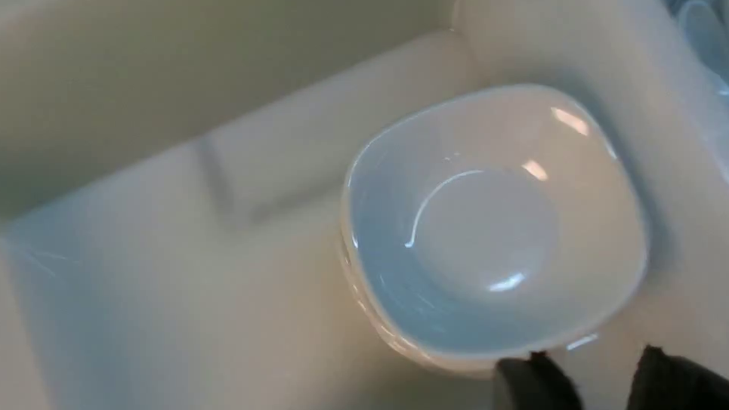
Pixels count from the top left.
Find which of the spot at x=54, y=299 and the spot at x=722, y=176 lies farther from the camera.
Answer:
the spot at x=54, y=299
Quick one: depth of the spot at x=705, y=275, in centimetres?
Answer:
30.1 cm
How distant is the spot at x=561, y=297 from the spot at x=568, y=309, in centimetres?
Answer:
0.7 cm
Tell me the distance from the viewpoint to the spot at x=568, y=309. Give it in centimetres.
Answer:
30.8 cm
